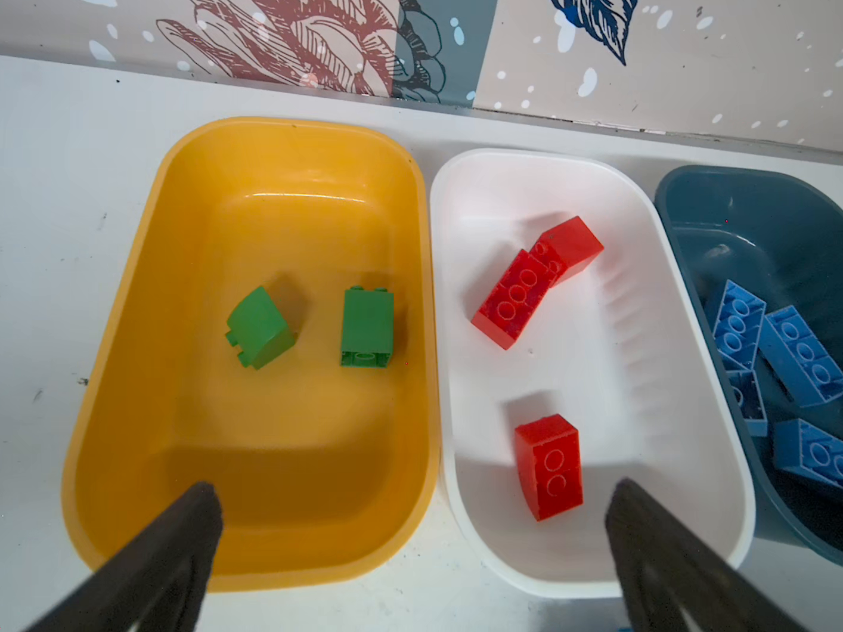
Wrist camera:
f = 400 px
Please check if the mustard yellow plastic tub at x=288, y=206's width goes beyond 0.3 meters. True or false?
False.

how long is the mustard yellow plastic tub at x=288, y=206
0.243 meters.

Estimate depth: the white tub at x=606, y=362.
0.295 meters.

